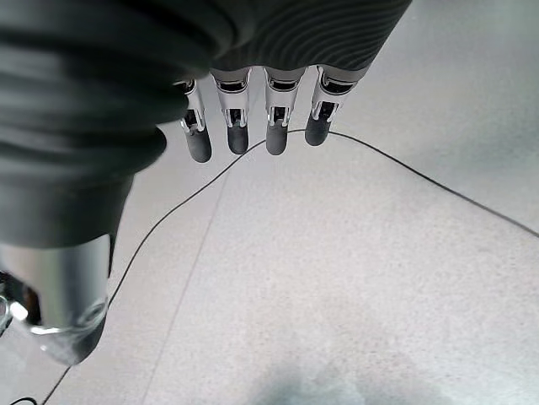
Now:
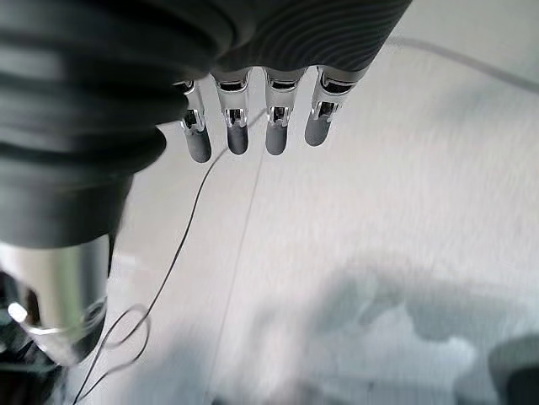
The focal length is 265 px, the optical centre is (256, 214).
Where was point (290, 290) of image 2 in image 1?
[219, 379]
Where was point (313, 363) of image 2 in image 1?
out of view
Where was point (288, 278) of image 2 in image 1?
[219, 363]
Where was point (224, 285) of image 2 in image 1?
[144, 368]
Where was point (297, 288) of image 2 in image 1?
[227, 377]
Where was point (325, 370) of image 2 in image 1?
out of view
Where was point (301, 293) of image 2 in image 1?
[230, 383]
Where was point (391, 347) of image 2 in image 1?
out of view
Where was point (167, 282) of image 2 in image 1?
hidden
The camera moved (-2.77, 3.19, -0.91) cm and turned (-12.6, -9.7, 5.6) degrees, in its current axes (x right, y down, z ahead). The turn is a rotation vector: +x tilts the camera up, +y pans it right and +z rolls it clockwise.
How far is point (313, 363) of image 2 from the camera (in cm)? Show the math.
In image 1: out of view, so can't triangulate
Depth ≈ 50.6 cm
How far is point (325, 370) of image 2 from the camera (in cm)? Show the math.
In image 1: out of view, so can't triangulate
Depth ≈ 49.2 cm
